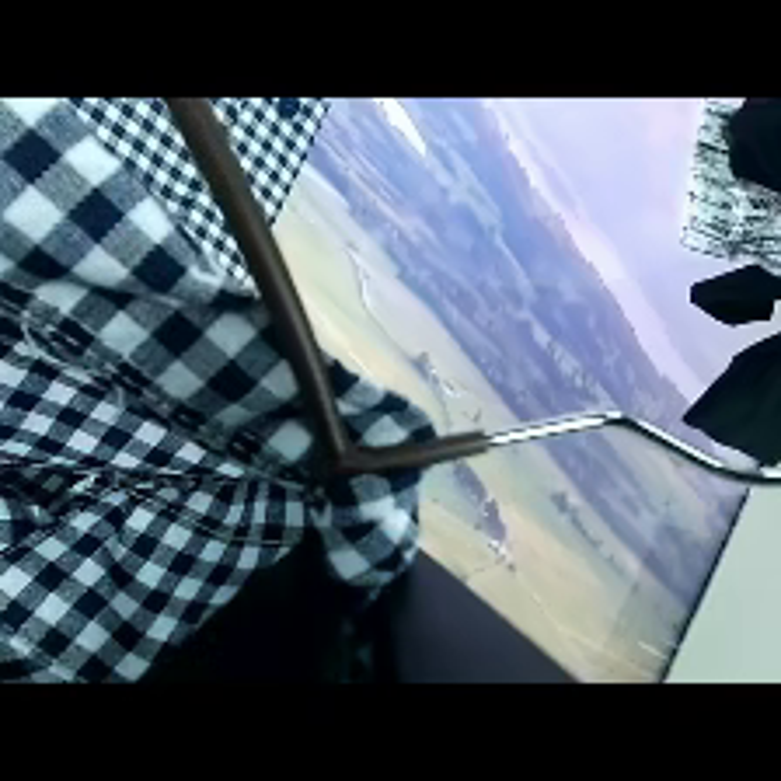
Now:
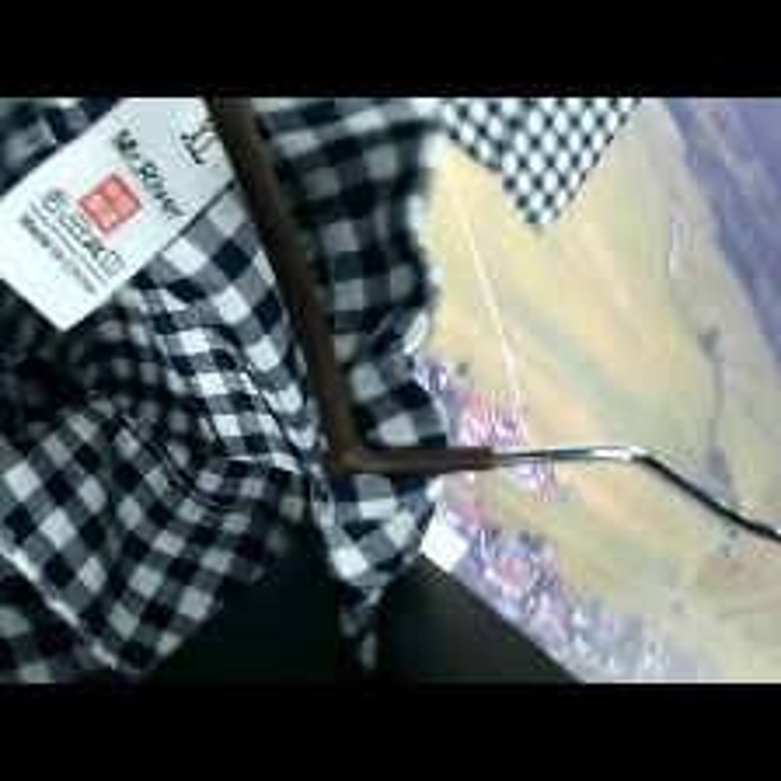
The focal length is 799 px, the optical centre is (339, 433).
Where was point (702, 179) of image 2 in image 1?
[372, 229]
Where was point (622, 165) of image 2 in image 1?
[296, 221]
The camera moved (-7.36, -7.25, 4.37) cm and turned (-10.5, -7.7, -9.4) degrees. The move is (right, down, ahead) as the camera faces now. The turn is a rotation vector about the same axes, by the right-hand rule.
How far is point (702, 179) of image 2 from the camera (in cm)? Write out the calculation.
Match in image 1: (372, 229)
Lens distortion: small
With the camera's turn undone = (372, 229) rotated by (10.5, 7.7, 9.4) degrees = (535, 77)
Shift in x = 535 − 702 = -167 px
Pixels from centre = 535 − 339 = 196 px
Depth = (focal length × move right − pixels from centre × move ahead) / shift = (799 × (-7.36) − 196 × 4.37) / (-167) = (-5880.64 − 856.52) / (-167) = -6737.16 / (-167) = 40.3 cm
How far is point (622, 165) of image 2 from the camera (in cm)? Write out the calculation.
Match in image 1: (296, 221)
Lens distortion: small
With the camera's turn undone = (296, 221) rotated by (10.5, 7.7, 9.4) degrees = (455, 58)
Shift in x = 455 − 622 = -167 px
Pixels from centre = 455 − 339 = 116 px
Depth = (focal length × move right − pixels from centre × move ahead) / shift = (799 × (-7.36) − 116 × 4.37) / (-167) = (-5880.64 − 506.92) / (-167) = -6387.56 / (-167) = 38.2 cm
